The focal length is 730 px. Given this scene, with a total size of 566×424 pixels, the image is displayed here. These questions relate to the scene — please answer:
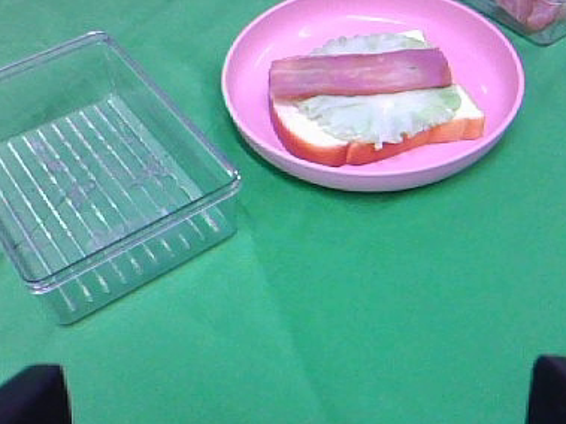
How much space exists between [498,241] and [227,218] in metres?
0.166

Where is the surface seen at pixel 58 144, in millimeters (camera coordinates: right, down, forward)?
(-158, -48, 525)

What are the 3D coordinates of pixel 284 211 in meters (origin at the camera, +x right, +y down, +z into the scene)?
(0.001, 0.000, 0.475)

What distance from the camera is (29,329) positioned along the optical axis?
0.425 meters

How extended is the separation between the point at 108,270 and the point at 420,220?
0.193 meters

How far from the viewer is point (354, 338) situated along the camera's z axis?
1.347 feet

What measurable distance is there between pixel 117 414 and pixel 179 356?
4.5 cm

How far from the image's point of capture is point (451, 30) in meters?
0.560

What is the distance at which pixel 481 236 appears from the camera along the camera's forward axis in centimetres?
45.4

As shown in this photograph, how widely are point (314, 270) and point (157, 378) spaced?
11.1 cm

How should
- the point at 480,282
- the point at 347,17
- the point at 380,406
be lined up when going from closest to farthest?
the point at 380,406 → the point at 480,282 → the point at 347,17

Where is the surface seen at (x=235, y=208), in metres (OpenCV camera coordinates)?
(-0.029, -0.002, 0.445)

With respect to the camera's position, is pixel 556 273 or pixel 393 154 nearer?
pixel 556 273

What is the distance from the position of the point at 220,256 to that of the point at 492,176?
187mm

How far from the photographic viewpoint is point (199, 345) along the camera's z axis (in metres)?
0.412

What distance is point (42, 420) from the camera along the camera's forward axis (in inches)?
4.22

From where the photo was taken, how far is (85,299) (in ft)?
1.371

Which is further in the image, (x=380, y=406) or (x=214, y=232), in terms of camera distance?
(x=214, y=232)

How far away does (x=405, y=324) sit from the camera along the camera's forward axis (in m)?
0.415

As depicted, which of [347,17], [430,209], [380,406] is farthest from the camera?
[347,17]

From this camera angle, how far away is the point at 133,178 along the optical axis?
49.9 cm

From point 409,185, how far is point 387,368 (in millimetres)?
125

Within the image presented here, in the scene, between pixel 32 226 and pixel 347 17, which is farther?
pixel 347 17
